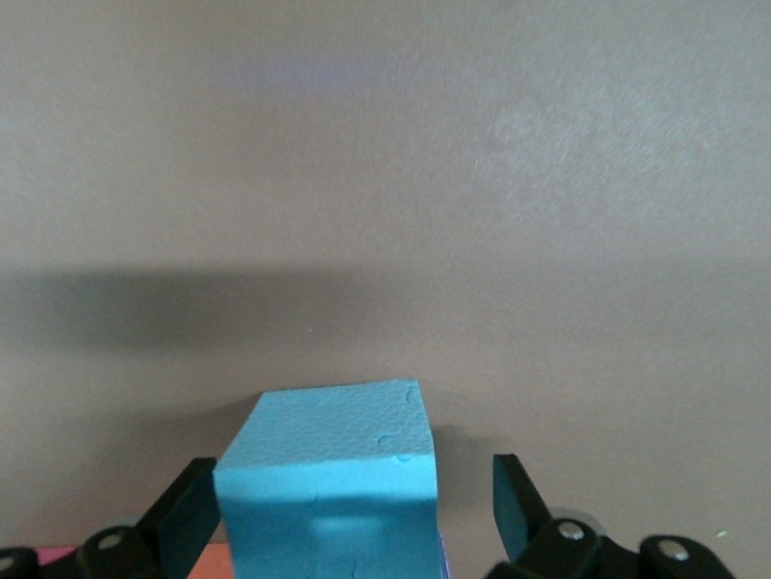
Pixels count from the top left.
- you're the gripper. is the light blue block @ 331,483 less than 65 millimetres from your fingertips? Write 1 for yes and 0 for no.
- 1
